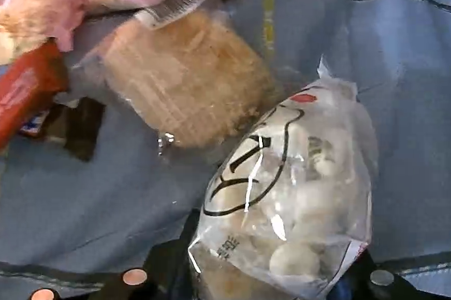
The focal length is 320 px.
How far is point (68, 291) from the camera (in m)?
0.12
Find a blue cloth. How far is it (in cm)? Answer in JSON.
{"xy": [406, 0], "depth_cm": 18.5}
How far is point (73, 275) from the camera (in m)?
0.12
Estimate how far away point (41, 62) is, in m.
0.12
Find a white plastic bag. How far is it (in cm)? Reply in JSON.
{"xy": [285, 214], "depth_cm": 8.1}
